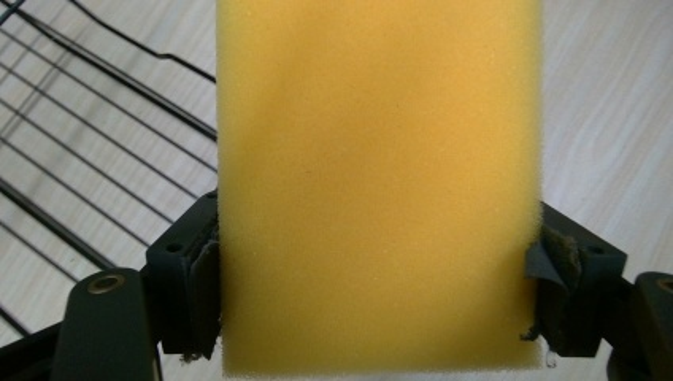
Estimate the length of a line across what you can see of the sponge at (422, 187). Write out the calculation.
Physical size ~ 6.9 cm
Endpoints: (219, 187), (538, 187)
Apparent size = 538 - 219 = 319 px
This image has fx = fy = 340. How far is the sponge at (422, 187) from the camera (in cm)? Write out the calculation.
Depth = focal length * physical size / apparent size = 340 * 6.9 / 319 = 7.4 cm
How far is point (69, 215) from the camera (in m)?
0.223
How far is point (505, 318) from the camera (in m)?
0.073
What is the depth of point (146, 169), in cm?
22.5
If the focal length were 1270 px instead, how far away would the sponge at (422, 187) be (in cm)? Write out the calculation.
Depth = focal length * physical size / apparent size = 1270 * 6.9 / 319 = 27.5 cm
